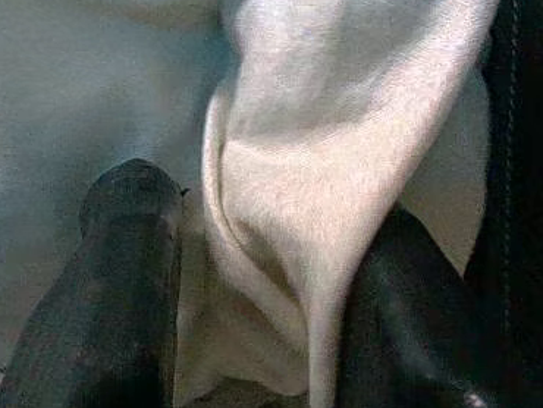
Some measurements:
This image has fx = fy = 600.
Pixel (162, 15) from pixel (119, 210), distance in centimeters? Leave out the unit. 3.4
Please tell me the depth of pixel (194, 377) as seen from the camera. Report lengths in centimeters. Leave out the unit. 12.4
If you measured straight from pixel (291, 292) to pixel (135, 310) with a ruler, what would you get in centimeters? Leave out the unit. 2.9
